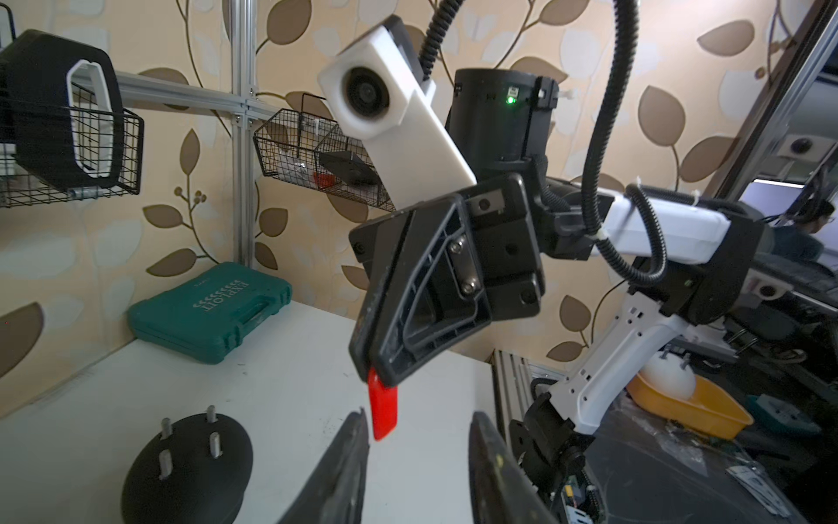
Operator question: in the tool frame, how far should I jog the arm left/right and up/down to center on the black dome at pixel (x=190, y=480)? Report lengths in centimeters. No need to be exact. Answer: left 23; down 23
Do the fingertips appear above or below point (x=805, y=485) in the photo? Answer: Above.
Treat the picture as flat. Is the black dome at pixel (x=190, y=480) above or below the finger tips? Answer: Below.
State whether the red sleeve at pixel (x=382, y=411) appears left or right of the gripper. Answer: left
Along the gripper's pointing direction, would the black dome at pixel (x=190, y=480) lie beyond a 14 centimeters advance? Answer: No.
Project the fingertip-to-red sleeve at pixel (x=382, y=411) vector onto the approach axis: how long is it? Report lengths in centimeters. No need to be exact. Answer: 1
